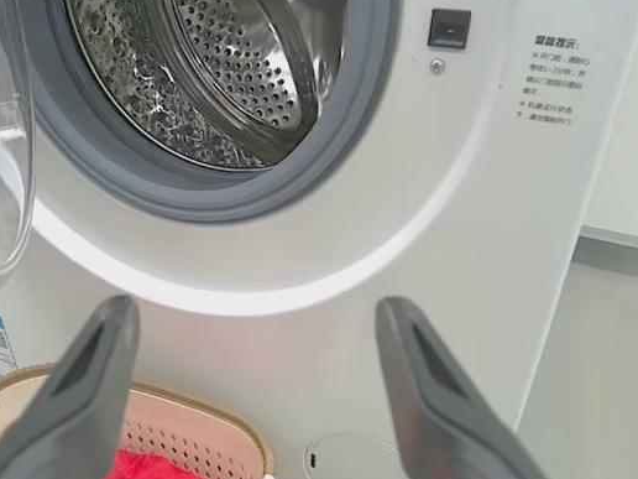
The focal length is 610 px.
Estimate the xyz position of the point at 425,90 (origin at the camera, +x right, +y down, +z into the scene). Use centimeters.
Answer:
(6.2, -8.7, 37.5)

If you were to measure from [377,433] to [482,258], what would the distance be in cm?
18.4

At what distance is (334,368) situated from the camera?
47.5 cm

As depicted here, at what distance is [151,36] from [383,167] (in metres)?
0.483

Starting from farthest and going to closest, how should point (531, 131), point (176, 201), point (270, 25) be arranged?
point (270, 25) > point (176, 201) > point (531, 131)

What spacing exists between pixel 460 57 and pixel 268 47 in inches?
17.96

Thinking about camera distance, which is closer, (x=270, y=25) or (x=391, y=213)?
(x=391, y=213)

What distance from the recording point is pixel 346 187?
42.2 cm

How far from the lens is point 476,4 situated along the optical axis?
0.344 m

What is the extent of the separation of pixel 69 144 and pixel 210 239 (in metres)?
0.143

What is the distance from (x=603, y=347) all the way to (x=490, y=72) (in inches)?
24.68

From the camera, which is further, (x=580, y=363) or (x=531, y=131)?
(x=580, y=363)

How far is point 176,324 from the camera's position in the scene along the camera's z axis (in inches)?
20.01

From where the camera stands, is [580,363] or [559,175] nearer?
[559,175]

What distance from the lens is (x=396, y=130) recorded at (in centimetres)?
39.2

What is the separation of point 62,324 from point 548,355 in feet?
2.012

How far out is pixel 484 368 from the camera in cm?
43.2

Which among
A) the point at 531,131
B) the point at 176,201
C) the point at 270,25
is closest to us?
the point at 531,131

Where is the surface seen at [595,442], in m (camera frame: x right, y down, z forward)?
(0.302, 0.225, 0.708)

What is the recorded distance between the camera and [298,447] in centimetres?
53.3

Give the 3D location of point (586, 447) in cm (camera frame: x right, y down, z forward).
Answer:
(29.0, 22.8, 70.0)

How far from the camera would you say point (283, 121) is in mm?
813

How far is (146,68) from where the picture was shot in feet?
2.433
